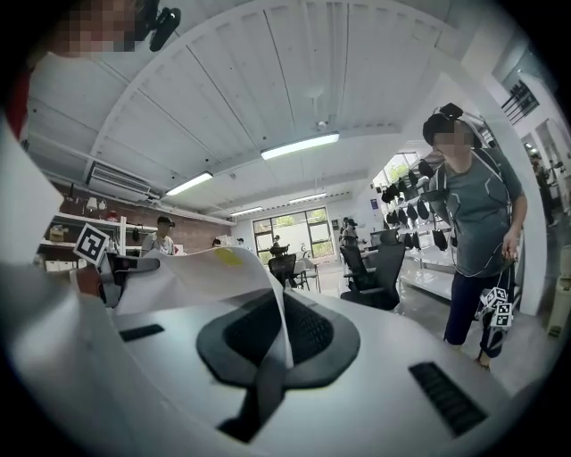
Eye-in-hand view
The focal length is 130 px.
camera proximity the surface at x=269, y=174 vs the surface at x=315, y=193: The surface at x=269, y=174
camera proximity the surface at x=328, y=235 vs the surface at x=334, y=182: The surface at x=334, y=182
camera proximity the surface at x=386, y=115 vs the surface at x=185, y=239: The surface at x=386, y=115
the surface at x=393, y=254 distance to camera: 1.12 metres
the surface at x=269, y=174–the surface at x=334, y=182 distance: 1.85 metres
